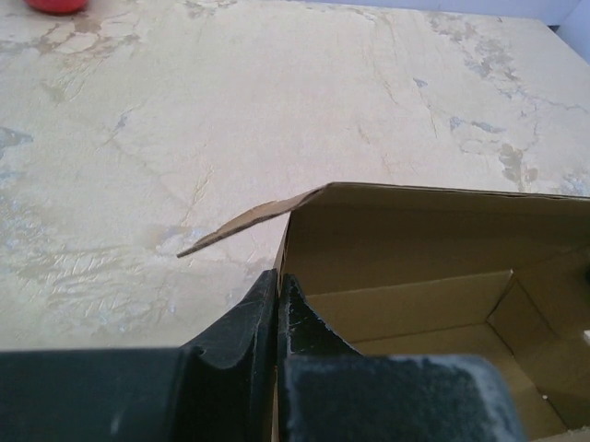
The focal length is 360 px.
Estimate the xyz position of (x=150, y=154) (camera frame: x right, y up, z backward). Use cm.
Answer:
(-12.3, 5.7, -29.4)

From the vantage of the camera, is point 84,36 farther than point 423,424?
Yes

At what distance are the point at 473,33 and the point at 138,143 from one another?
51.2cm

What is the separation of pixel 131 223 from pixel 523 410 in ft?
0.940

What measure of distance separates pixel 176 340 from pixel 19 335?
0.284ft

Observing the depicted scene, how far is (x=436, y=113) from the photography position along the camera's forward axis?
0.403 meters

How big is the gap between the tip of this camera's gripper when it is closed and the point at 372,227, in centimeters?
4.7

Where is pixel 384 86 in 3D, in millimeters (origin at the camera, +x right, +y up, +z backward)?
(97, 159, -412)

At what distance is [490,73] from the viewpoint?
1.571 feet

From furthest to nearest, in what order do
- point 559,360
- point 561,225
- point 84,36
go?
point 84,36
point 559,360
point 561,225

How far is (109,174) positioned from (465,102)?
391 millimetres

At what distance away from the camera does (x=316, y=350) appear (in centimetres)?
7.6

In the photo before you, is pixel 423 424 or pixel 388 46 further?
pixel 388 46

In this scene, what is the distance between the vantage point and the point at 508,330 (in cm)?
23.8

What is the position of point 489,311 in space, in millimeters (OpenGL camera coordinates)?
(130, -60, -245)

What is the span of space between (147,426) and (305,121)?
1.130 ft

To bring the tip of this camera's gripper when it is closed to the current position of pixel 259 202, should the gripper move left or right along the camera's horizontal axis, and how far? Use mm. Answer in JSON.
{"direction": "left", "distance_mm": 25}

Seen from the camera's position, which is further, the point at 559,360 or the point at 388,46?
the point at 388,46

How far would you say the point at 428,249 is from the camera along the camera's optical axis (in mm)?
184

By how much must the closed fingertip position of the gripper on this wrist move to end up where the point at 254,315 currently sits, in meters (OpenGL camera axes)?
(-0.004, -0.001, 0.050)

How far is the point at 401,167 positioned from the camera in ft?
1.123

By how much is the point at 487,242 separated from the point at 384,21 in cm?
42.9

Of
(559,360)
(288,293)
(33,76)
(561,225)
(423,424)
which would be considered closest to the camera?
(423,424)

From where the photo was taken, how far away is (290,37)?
1.418 feet

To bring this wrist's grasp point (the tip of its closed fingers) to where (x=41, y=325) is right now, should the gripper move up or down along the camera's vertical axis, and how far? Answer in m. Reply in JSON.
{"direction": "down", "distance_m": 0.035}

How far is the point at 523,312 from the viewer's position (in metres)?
0.230

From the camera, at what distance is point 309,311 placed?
10.3cm
